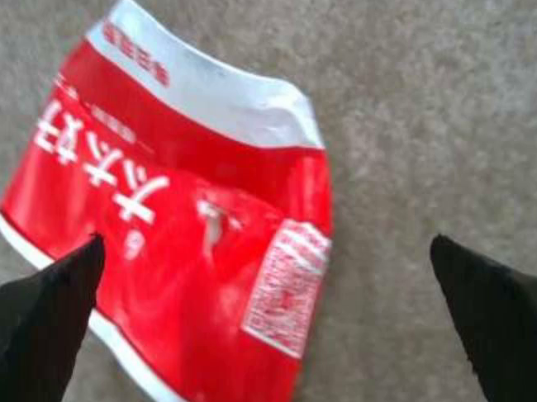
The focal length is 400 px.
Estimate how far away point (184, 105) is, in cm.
14.9
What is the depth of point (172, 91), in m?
0.148
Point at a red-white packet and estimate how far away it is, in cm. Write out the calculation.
Pixel: (182, 155)
Edges: (27, 146), (315, 300)
Size in the image = √((315 − 27)² + (300 − 146)²) = 327 px
Actual size ≈ 14.3 cm
Distance from the camera = focal length × actual size ÷ size in the image = 400 × 14.3 ÷ 327 = 17.5 cm
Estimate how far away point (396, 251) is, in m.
0.176
